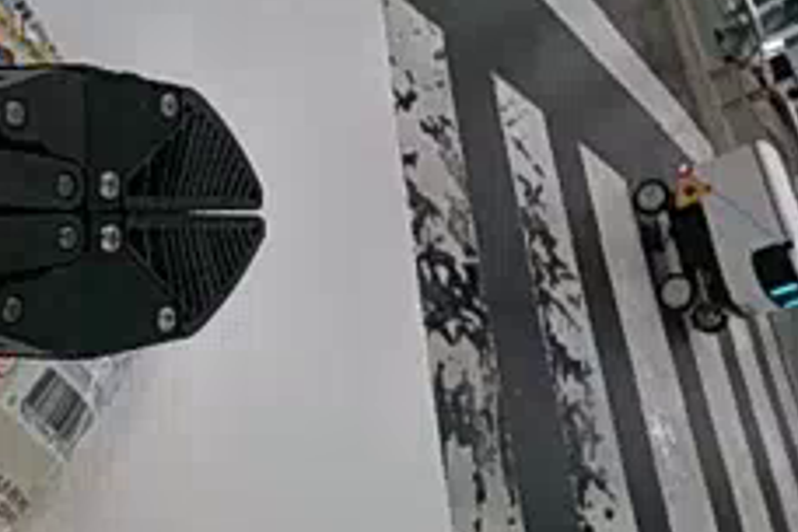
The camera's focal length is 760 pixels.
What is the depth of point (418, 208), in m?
2.041
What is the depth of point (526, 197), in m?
2.705
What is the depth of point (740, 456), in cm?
385.6
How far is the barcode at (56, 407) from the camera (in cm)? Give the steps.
True size ≈ 2.0 cm
Endpoints: (36, 388), (81, 432)
Apparent size = √((81 - 36)² + (432 - 388)²) = 63 px
Depth = focal length × true size / apparent size = 760 × 2.0 / 63 = 24.1 cm
